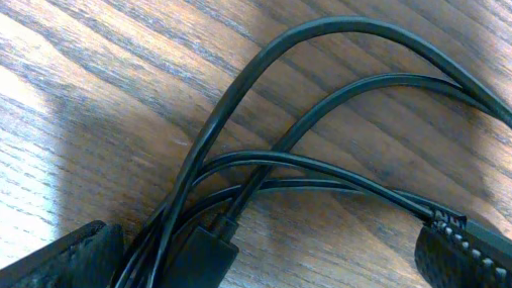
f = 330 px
(1) If the gripper were to line up with the black plug located at [202, 257], would it shift left or right? Answer in JSON.
Solution: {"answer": "left"}
